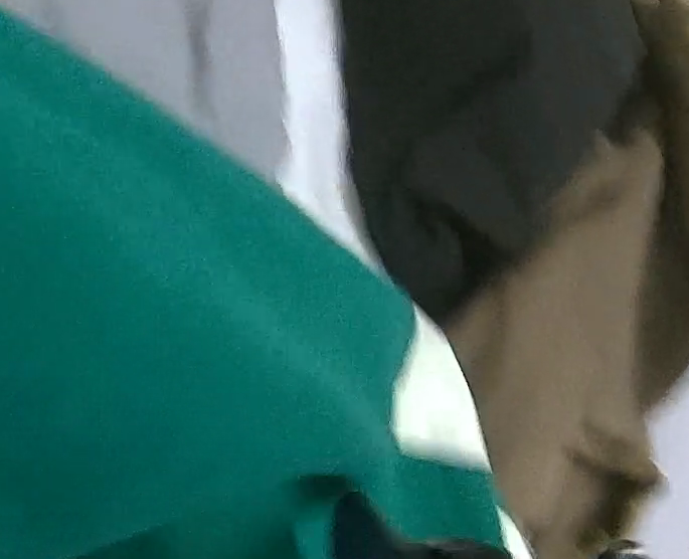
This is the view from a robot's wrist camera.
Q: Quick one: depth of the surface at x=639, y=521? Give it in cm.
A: 60.1
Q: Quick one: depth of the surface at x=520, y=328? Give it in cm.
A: 37.5
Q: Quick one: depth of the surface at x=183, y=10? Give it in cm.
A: 25.6
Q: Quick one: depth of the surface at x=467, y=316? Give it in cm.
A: 38.2
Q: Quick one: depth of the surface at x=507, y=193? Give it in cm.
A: 37.4
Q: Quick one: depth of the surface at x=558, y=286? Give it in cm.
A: 38.9
